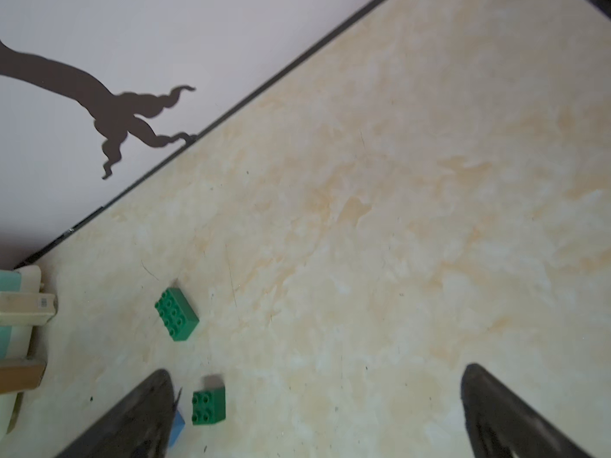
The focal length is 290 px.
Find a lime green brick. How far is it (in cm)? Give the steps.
Pixel: (176, 314)
Edges: (163, 293), (189, 335)
Size in the image = sqrt((189 - 163)^2 + (335 - 293)^2) = 49 px
Actual size: about 6.7 cm
Depth = focal length * actual size / size in the image = 290 * 6.7 / 49 = 39.7 cm
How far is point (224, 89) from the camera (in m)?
0.479
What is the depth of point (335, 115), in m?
0.393
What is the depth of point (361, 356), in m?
0.292
